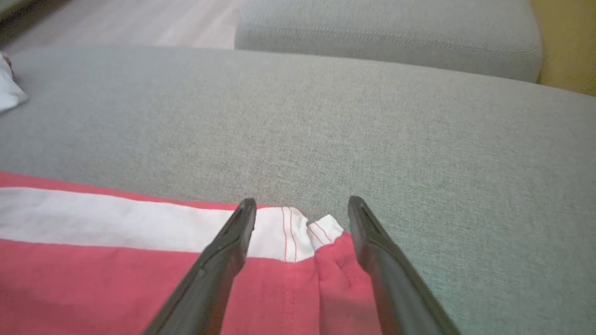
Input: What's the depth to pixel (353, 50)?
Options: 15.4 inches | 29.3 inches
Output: 15.4 inches
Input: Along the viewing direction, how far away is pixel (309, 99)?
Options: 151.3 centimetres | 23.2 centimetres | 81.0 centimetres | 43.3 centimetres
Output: 23.2 centimetres
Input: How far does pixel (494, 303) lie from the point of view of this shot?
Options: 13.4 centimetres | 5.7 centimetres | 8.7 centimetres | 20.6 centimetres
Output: 13.4 centimetres
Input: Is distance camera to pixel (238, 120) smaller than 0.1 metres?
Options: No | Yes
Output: No
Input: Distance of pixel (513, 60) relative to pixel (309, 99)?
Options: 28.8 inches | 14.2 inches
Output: 14.2 inches
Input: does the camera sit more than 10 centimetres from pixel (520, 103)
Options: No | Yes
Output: Yes
